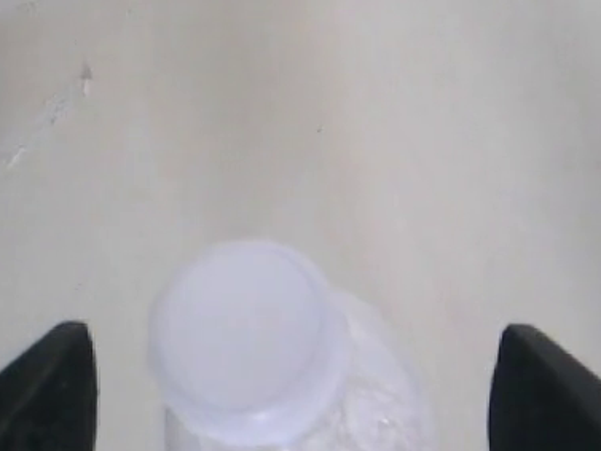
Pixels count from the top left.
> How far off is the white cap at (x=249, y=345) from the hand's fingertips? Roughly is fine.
1 centimeter
